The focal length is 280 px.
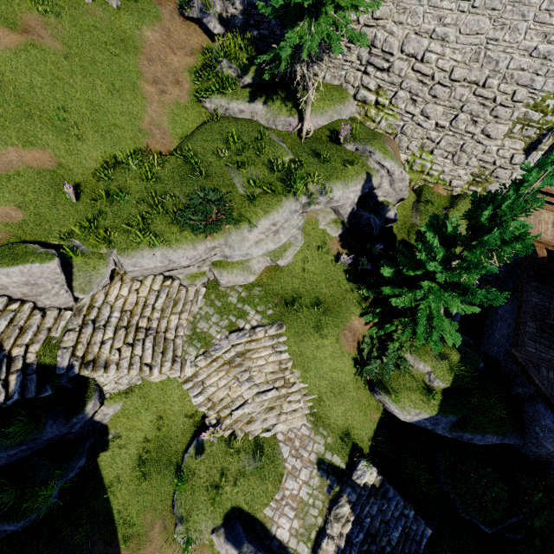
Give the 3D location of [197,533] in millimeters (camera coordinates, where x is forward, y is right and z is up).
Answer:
(8953, -2560, -8296)

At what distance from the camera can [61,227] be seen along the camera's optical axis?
32.0 ft

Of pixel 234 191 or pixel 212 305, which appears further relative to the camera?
pixel 212 305

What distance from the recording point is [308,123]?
40.0 ft

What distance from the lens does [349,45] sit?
471 inches

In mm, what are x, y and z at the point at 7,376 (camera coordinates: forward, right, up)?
(7922, -7711, -2859)

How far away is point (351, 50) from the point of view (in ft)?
39.6

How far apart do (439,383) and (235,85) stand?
15651 mm

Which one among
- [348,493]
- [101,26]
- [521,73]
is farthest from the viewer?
[101,26]

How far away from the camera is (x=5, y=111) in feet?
31.3

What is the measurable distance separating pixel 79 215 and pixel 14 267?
2823mm

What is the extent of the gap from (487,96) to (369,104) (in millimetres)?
4624

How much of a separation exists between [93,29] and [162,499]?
61.0ft

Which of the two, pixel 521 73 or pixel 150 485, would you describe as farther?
pixel 521 73

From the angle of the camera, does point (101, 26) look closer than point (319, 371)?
No

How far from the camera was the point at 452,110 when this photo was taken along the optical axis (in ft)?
39.2

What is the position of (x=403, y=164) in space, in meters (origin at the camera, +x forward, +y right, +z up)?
(14.09, 6.45, 5.75)

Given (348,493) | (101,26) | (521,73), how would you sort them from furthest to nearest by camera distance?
(101,26) > (521,73) > (348,493)

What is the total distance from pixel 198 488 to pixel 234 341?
4.95 metres

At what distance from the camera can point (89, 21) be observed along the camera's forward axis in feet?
38.2

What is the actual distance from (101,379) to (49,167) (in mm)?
7834

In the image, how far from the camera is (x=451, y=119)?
12.2m

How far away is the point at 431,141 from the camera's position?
1305 cm
